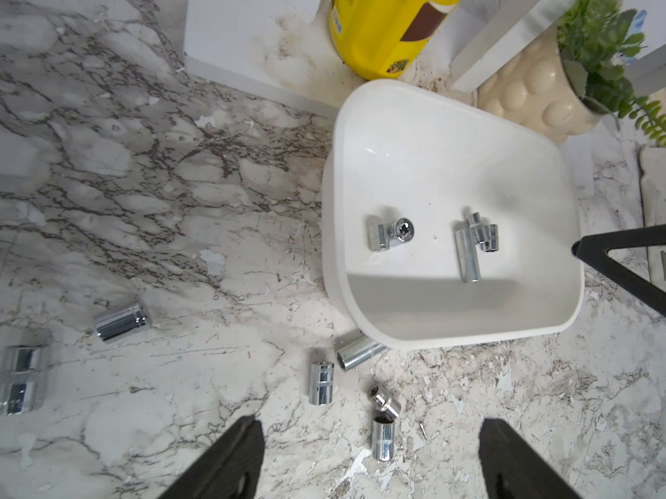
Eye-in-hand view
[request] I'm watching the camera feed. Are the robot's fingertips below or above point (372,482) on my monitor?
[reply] above
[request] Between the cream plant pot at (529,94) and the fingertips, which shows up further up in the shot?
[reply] the cream plant pot at (529,94)
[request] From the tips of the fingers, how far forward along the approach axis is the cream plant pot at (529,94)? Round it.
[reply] around 23cm
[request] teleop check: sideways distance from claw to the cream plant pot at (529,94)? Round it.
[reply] 14cm to the right
